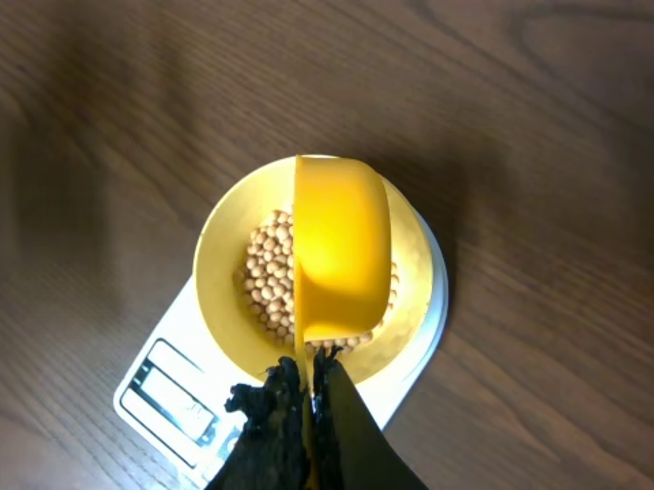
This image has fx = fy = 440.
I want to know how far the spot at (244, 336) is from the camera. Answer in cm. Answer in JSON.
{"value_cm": 23.5}
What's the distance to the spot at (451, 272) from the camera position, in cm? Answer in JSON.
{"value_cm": 29.3}
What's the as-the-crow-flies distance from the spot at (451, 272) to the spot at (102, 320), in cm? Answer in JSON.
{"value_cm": 24.6}
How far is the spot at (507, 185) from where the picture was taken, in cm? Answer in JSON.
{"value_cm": 30.0}
